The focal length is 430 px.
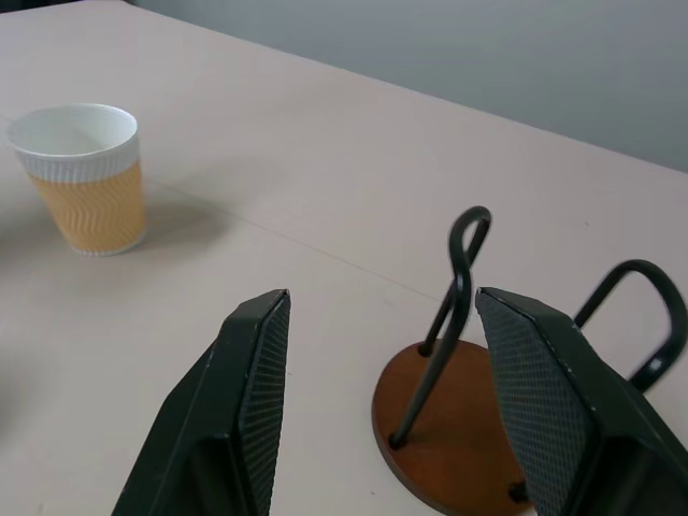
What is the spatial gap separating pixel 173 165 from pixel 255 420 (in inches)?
14.89

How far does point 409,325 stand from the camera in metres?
0.299

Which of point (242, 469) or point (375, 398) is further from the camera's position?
point (375, 398)

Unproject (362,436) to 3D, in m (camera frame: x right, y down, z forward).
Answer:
(0.014, 0.099, 0.234)

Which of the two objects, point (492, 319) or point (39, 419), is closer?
point (492, 319)

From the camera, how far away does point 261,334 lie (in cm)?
7.5

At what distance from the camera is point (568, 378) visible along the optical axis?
0.215 ft

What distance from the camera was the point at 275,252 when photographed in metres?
0.335

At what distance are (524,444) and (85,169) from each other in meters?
0.276

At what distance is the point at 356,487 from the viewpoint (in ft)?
0.704

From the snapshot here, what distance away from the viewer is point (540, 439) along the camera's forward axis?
2.86 inches

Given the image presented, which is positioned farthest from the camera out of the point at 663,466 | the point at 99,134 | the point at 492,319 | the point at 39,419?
the point at 99,134

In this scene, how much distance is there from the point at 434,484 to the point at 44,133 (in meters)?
0.317

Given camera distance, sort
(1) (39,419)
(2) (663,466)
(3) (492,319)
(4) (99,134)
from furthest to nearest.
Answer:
1. (4) (99,134)
2. (1) (39,419)
3. (3) (492,319)
4. (2) (663,466)

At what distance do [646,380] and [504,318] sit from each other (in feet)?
0.268

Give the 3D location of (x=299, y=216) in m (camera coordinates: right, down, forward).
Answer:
(-0.034, -0.036, 0.371)

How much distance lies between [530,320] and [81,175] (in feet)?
0.895

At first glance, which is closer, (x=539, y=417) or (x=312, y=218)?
(x=539, y=417)

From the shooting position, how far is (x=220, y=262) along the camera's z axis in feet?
1.045

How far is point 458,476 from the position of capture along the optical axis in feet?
0.714

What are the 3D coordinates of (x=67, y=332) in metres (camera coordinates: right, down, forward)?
(-0.166, 0.046, 0.257)

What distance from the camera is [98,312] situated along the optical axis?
27.3 cm

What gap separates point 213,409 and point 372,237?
30.9 centimetres
